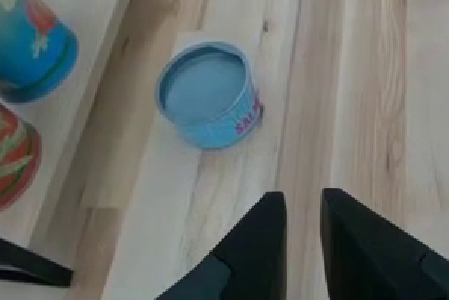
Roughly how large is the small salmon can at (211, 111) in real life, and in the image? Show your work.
Physical span ≈ 7.2 cm
Edge pixels: (191, 48), (223, 147)
Span in pixels = √((223 − 191)² + (147 − 48)²) = 104 px
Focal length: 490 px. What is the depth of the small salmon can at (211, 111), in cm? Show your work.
Depth = focal length × physical span ÷ span in pixels = 490 × 7.2 ÷ 104 = 33.9 cm
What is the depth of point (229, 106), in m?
0.316
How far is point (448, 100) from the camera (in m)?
0.306
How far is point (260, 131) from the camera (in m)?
0.330
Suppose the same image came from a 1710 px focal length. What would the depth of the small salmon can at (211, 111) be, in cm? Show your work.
Depth = focal length × physical span ÷ span in pixels = 1710 × 7.2 ÷ 104 = 118.4 cm
